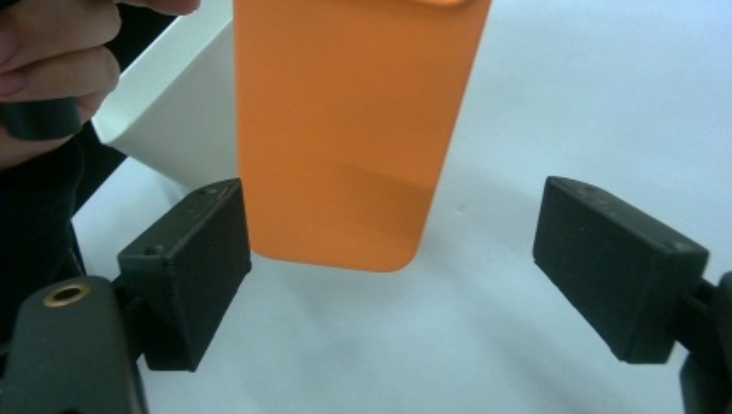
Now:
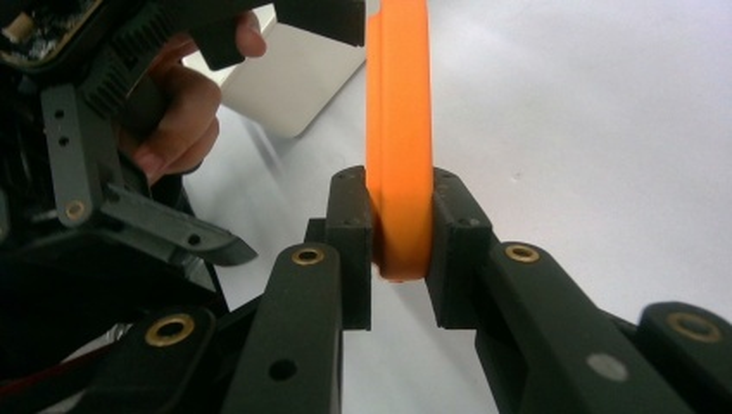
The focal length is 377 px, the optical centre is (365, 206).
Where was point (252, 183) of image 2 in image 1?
hidden
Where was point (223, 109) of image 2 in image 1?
[144, 180]
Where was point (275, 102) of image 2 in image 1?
[194, 154]
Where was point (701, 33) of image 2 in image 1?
[610, 62]
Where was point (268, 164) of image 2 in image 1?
hidden
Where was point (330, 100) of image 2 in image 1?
hidden
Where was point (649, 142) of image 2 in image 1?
[589, 157]
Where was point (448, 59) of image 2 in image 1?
hidden
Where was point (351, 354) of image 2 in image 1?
out of view
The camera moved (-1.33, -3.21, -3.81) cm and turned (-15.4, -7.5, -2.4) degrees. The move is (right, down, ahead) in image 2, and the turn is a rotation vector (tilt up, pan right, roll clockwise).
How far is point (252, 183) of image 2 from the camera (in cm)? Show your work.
In image 1: hidden, so can't triangulate
Depth: about 37.7 cm
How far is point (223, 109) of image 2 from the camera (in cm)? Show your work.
In image 1: (144, 180)
Lens distortion: small
With the camera's turn undone = (144, 180) rotated by (15.4, 7.5, 2.4) degrees = (199, 70)
Disparity in y = 70 - 109 = -39 px
Pixels from centre = 70 - 206 = -136 px
Depth = (focal length * move down - pixels from centre * move ahead) / disparity = (377 * (-3.21) - (-136) * (-3.81)) / (-39) = (-1210.17 - 518.16) / (-39) = -1728.33 / (-39) = 44.3 cm
